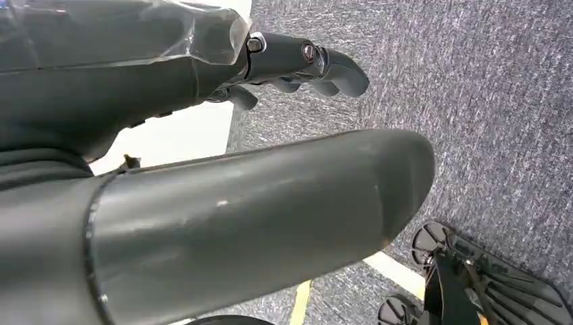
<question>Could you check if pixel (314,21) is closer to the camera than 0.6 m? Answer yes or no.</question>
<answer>No.</answer>
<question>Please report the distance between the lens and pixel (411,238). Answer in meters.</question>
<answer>0.564 m.</answer>
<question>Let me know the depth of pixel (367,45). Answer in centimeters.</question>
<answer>64.6 cm.</answer>
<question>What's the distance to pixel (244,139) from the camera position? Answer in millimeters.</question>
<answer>1014 mm.</answer>
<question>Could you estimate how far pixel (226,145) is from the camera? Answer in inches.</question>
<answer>43.9 in.</answer>
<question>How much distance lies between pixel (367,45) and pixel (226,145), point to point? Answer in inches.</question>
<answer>26.0 in.</answer>
